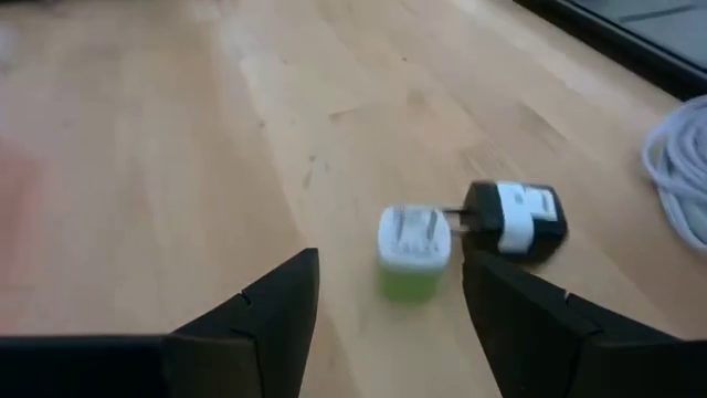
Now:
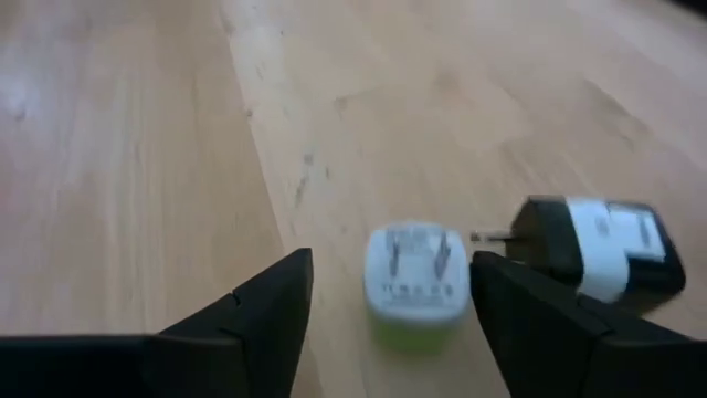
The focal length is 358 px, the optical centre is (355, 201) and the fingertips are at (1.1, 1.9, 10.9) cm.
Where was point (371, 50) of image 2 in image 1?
[358, 75]
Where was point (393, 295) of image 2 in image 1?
[398, 251]
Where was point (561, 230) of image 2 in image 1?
[492, 203]
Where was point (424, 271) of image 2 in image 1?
[420, 235]
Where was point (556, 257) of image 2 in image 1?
[488, 220]
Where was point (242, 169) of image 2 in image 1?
[260, 166]
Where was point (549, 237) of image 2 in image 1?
[484, 208]
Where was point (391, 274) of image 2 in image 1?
[397, 238]
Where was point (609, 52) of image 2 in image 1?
[538, 79]
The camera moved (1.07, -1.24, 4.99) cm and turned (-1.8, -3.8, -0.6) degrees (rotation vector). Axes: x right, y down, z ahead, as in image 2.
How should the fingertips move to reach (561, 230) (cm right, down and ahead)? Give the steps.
Match in image 1: (492, 203)
Lens distortion: small
Corrected for the turn = (492, 203) rotated by (1.8, 3.8, 0.6) degrees = (520, 193)
Shift in x = 520 − 561 = -41 px
Pixels from centre = 520 − 355 = 165 px
Depth = (focal length × move right − pixels from centre × move ahead) ÷ shift = (358 × 1.07 − 165 × 4.99) ÷ (-41) = (383.06 − 823.35) ÷ (-41) = -440.29 ÷ (-41) = 10.7 cm
Right of the camera = (x − centre x) × depth ÷ focal length = (561 − 355) × 10.7 ÷ 358 = 6.2 cm
Down from the camera = (y − centre y) × depth ÷ focal length = (230 − 201) × 10.7 ÷ 358 = 0.9 cm
Offset = (right, down, depth) − fingertips = (6.2, 0.9, 10.7) − (1.1, 1.9, 10.9) = (5.1, -1.0, -0.2) cm
Is that point where the fingertips would close? no
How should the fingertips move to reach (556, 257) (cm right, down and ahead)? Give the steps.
Match in image 1: (488, 220)
Lens distortion: small
Corrected for the turn = (488, 220) rotated by (1.8, 3.8, 0.6) degrees = (515, 211)
Shift in y = 211 − 257 = -46 px
Pixels from centre = 211 − 201 = 10 px
Depth = (focal length × move down − pixels from centre × move ahead) ÷ shift = (358 × (-1.24) − 10 × 4.99) ÷ (-46) = (-443.92 − 49.9) ÷ (-46) = -493.82 ÷ (-46) = 10.7 cm
Right of the camera = (x − centre x) × depth ÷ focal length = (556 − 355) × 10.7 ÷ 358 = 6.0 cm
Down from the camera = (y − centre y) × depth ÷ focal length = (257 − 201) × 10.7 ÷ 358 = 1.7 cm
Offset = (right, down, depth) − fingertips = (6.0, 1.7, 10.7) − (1.1, 1.9, 10.9) = (4.9, -0.2, -0.2) cm
Is that point where the fingertips would close? no
